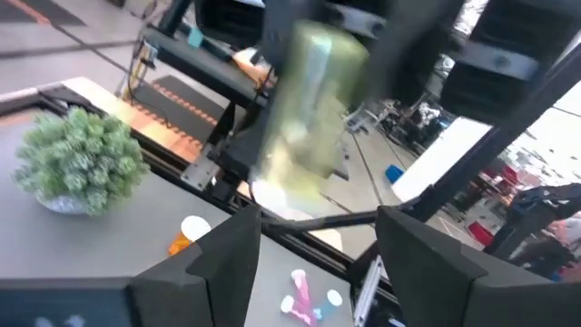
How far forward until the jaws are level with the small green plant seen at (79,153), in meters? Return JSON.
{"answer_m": 0.235}
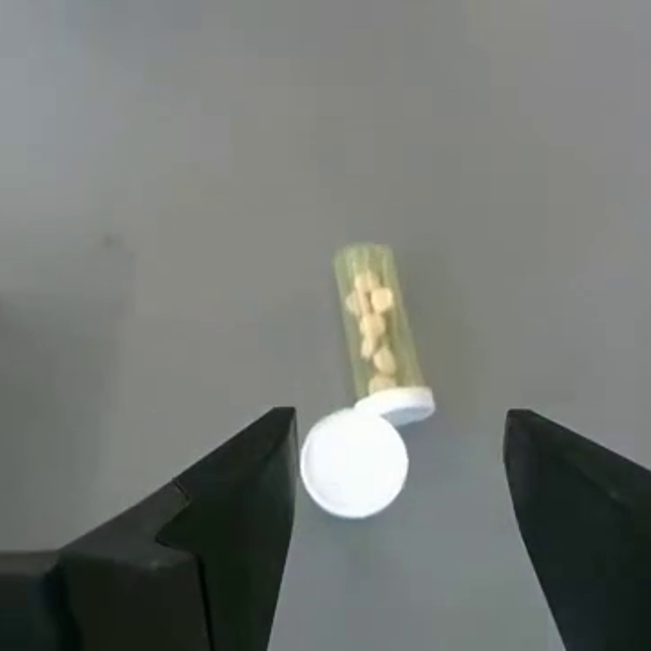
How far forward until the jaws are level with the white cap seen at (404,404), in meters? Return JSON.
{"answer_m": 0.071}
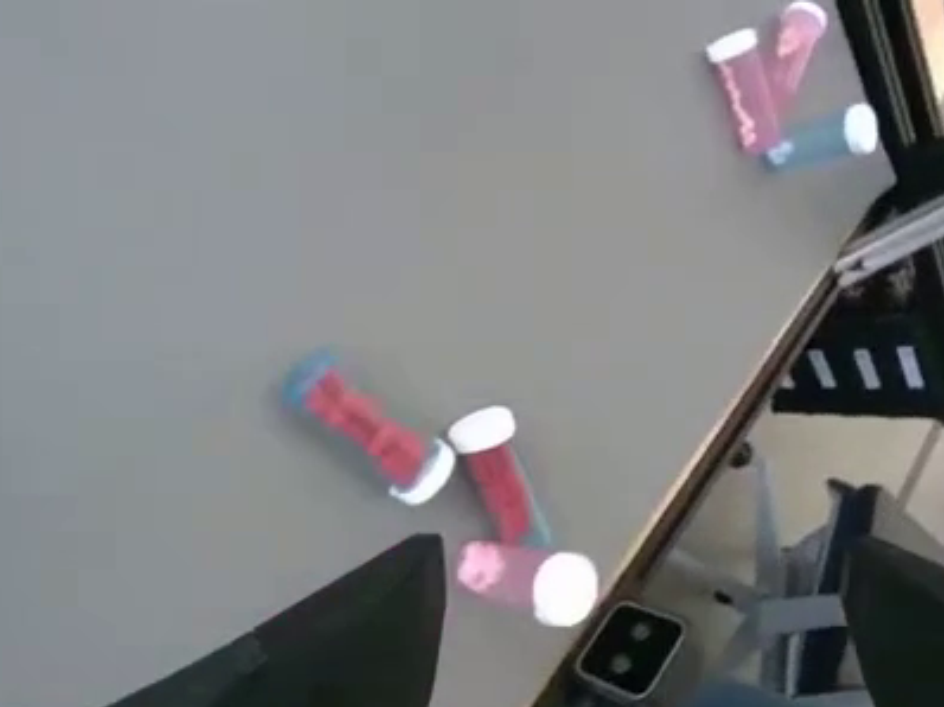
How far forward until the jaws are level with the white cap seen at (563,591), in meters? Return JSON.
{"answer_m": 0.147}
